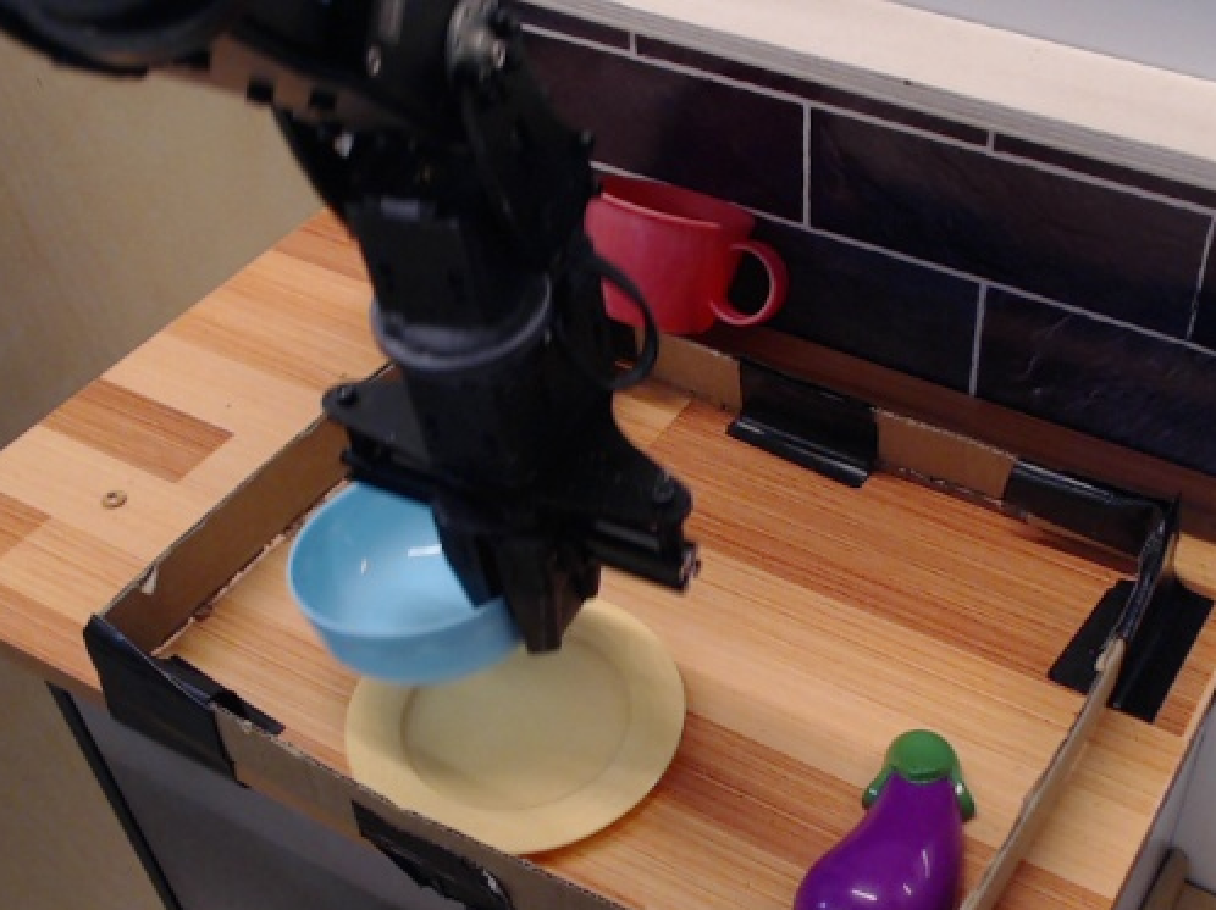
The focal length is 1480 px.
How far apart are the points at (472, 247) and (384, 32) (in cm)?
5.9
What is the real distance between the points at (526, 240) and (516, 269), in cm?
1.7
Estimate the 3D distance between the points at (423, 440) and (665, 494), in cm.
6.4
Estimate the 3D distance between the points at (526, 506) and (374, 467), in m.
0.045
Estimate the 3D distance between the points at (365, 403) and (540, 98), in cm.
10.8
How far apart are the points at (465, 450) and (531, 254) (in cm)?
6.0
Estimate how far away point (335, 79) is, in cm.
23.8
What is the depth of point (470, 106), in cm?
27.0
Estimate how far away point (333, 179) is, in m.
0.303
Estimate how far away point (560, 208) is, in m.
0.315
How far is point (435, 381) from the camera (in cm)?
33.4
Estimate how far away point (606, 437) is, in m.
0.361
